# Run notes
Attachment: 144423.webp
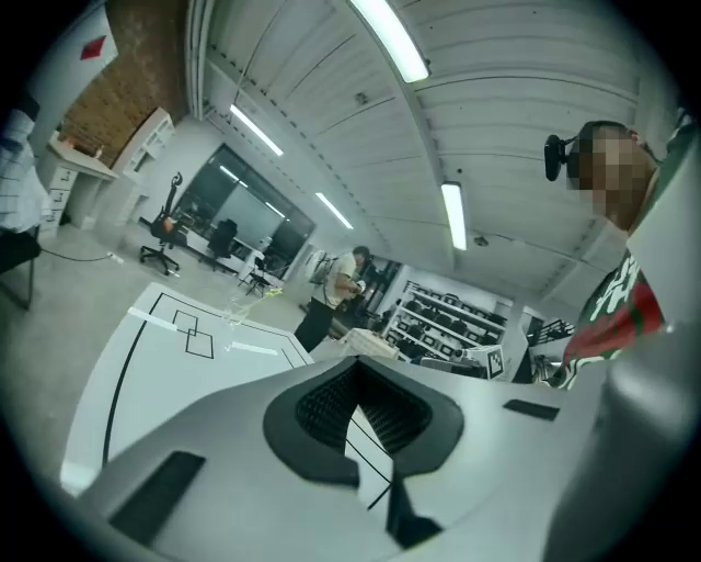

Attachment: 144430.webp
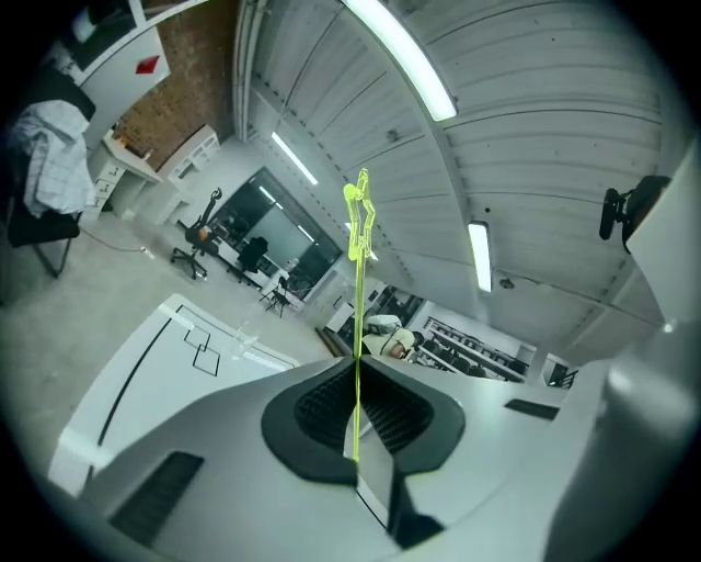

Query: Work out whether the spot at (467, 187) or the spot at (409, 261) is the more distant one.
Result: The spot at (409, 261).
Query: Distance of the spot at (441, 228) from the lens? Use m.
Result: 2.30 m.
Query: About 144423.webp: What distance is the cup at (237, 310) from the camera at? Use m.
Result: 0.47 m.
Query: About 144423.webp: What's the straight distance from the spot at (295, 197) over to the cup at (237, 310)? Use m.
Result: 4.86 m.
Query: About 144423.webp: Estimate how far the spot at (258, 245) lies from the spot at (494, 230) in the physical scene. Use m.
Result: 5.35 m.
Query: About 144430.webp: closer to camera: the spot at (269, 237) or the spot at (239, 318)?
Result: The spot at (239, 318).
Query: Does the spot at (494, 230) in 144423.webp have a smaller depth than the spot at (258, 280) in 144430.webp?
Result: Yes.
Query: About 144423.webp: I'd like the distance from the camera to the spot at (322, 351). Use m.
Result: 2.88 m.
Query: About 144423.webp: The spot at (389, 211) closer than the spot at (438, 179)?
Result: No.
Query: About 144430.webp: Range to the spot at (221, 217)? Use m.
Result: 3.49 m.
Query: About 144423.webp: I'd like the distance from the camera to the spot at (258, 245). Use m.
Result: 4.33 m.
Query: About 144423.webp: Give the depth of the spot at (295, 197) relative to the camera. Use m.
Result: 4.46 m.
